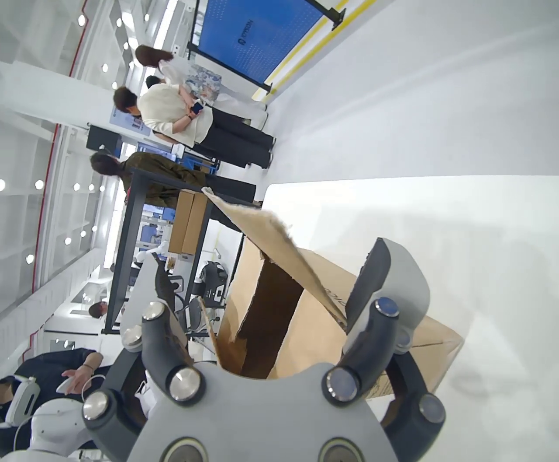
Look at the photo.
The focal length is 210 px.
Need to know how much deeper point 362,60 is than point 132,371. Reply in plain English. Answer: Looks like 140.2 cm.
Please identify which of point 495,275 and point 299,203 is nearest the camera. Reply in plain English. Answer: The closer one is point 495,275.
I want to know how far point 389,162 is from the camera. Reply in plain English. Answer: Roughly 106.4 cm from the viewpoint.
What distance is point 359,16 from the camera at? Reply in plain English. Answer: 161.1 cm.
